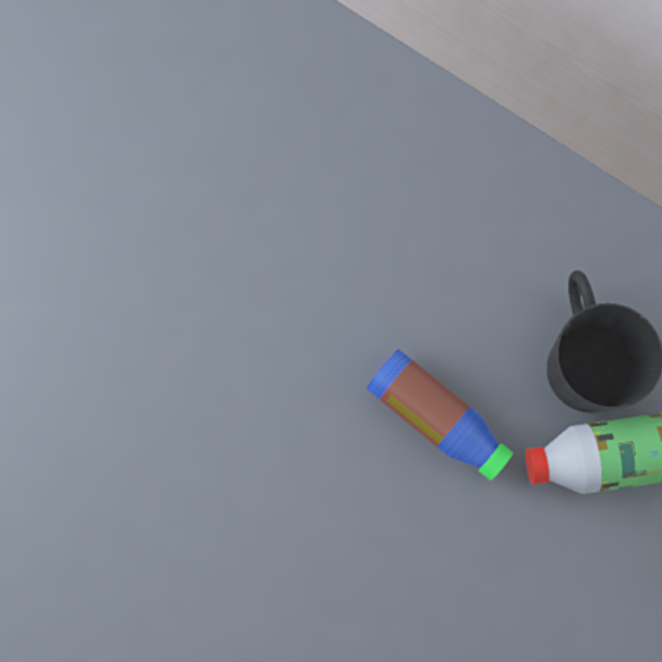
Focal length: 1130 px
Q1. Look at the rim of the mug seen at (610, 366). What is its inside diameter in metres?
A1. approx. 0.083 m

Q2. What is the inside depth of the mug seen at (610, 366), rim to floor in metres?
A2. approx. 0.073 m

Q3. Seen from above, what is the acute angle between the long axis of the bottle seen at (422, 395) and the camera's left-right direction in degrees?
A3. approx. 40 degrees

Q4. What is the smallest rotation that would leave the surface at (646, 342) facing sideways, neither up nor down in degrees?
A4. approx. 4 degrees

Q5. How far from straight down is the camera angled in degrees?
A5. approx. 11 degrees

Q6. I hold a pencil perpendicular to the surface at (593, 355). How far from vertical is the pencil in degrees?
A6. approx. 0 degrees

